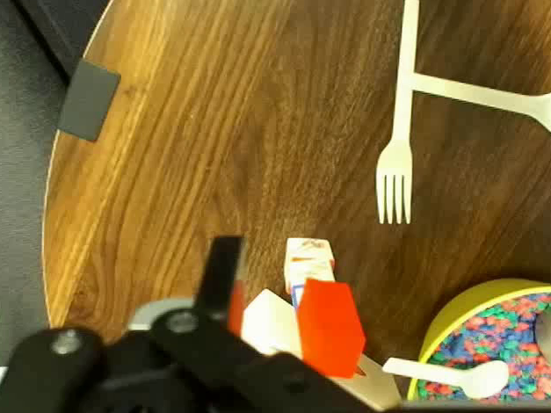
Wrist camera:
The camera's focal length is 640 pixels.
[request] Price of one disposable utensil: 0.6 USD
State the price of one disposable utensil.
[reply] One disposable utensil costs 0.6 USD.
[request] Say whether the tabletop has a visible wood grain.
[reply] Yes, the tabletop has a visible wood grain.
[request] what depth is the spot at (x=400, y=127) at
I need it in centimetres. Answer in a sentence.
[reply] The spot at (x=400, y=127) has a depth from the camera of 43.6cm.
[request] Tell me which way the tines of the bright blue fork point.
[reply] The fork is pale, not blue; its tines point down.
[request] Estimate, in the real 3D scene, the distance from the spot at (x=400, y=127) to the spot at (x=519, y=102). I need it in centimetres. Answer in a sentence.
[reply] A straight line from the spot at (x=400, y=127) to the spot at (x=519, y=102) would be 8.2cm long.
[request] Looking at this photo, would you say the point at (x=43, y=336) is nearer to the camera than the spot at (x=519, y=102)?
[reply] Yes
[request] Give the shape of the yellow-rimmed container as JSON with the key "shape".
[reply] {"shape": "round"}
